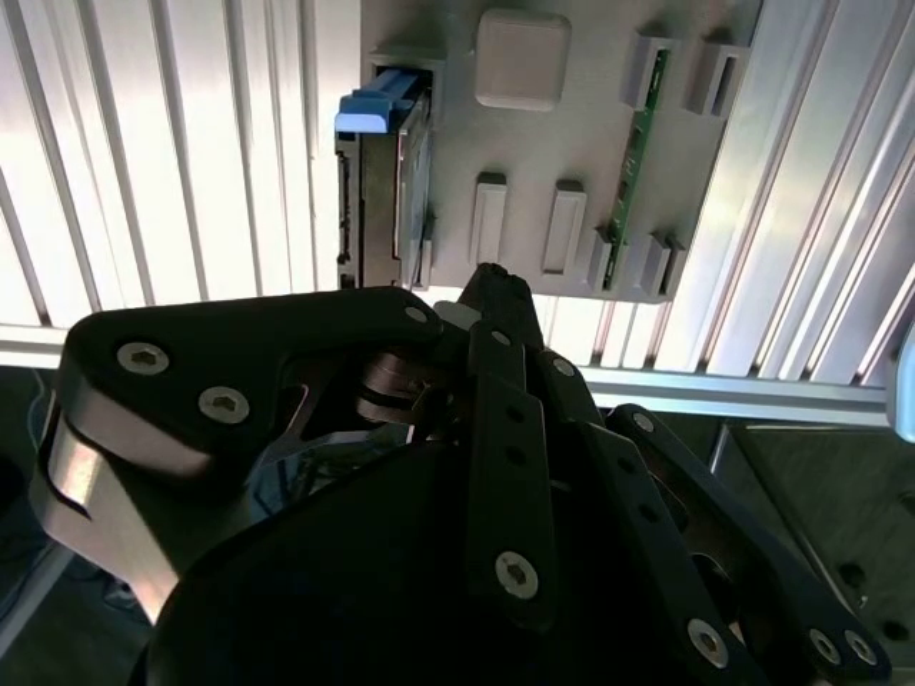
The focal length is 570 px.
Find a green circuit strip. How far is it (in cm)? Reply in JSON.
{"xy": [639, 127], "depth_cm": 31.0}
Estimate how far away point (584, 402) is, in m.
0.115
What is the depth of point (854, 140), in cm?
32.9
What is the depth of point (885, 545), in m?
1.541
